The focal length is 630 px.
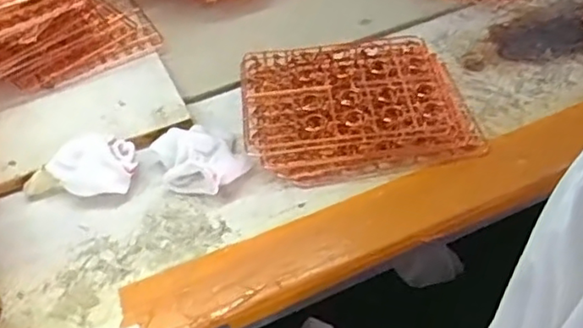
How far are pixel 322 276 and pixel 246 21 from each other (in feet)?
1.34

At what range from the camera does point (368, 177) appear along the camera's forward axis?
0.68 metres

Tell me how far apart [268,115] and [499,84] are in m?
0.28

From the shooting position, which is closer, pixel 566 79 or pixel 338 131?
pixel 338 131

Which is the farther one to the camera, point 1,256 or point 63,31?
point 63,31

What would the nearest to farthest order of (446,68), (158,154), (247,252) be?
(247,252) < (158,154) < (446,68)

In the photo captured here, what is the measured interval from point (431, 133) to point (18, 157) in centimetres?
45.7

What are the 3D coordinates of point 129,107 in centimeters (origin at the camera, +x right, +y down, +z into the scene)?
(-19.1, -6.6, 74.0)

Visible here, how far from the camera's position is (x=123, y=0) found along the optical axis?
0.87 m

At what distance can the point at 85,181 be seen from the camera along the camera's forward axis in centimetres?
66.3

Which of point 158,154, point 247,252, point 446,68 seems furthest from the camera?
point 446,68

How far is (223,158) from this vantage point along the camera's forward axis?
26.37 inches

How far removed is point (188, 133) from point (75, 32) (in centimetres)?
23.8

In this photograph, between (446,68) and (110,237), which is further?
(446,68)

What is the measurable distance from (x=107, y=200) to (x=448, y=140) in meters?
0.38

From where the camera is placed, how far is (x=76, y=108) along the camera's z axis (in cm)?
74.3

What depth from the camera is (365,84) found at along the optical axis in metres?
0.71

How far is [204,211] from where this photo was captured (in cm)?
65.8

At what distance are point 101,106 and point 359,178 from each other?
0.32 meters

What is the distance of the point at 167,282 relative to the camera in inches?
23.83

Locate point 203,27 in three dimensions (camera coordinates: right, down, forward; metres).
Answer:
(-0.119, -0.185, 0.851)

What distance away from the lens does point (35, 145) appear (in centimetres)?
70.9

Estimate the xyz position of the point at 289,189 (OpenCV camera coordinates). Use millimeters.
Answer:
(-2, 28, 672)
